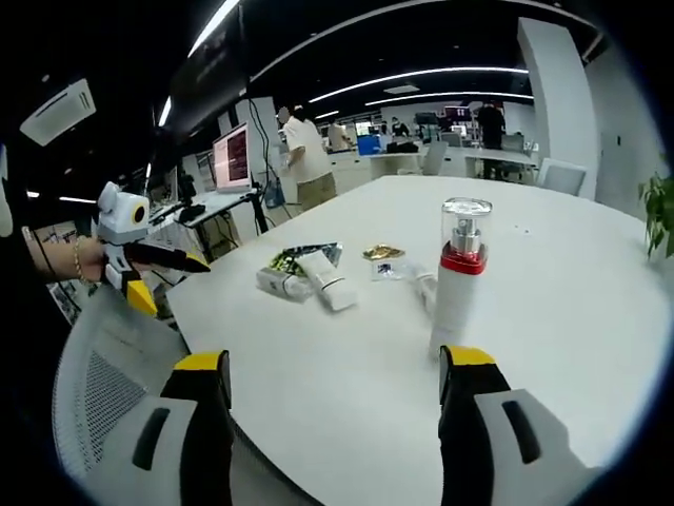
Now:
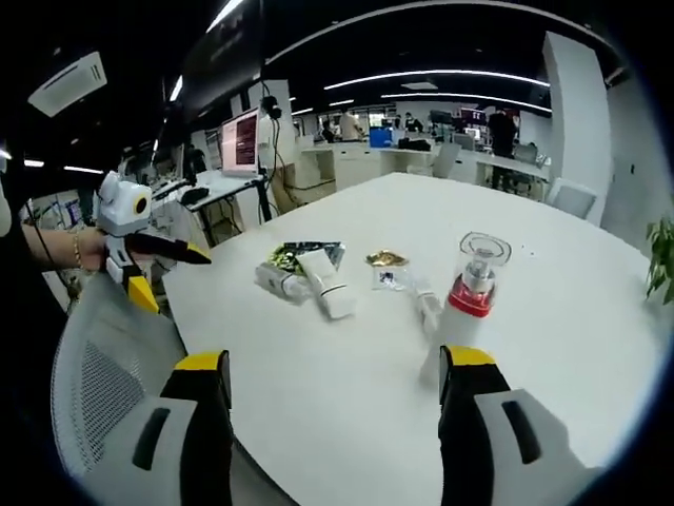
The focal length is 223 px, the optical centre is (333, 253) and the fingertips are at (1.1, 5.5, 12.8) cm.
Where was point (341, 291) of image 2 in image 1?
[341, 284]
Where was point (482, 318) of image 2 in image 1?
[477, 276]
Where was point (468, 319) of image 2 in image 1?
[462, 279]
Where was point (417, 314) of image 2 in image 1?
[418, 298]
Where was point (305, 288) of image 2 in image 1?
[306, 286]
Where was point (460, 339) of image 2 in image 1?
[458, 305]
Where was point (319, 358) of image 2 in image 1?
[324, 349]
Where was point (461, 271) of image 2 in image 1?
[449, 237]
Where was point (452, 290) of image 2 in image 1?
[443, 254]
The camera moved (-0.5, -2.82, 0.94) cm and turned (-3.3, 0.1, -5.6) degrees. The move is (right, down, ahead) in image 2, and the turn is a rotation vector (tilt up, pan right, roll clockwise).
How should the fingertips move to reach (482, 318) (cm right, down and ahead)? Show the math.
In image 1: (477, 276)
Lens distortion: too large to triangulate
Estimated depth ≈ 13.5 cm
Right of the camera ≈ 11.2 cm
Down from the camera ≈ 4.9 cm
Offset = (right, down, depth) - fingertips = (11.2, 4.9, 13.5) - (1.1, 5.5, 12.8) = (10.1, -0.6, 0.7) cm
If I closed now, would that point be between the fingertips? no
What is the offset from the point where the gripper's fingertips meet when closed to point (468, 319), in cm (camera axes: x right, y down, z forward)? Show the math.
In image 1: (462, 279)
Lens distortion: too large to triangulate
Estimated depth ≈ 14.1 cm
Right of the camera ≈ 10.1 cm
Down from the camera ≈ 5.0 cm
Offset = (right, down, depth) - fingertips = (10.1, 5.0, 14.1) - (1.1, 5.5, 12.8) = (9.0, -0.5, 1.3) cm
If I closed now, would that point be between the fingertips? no
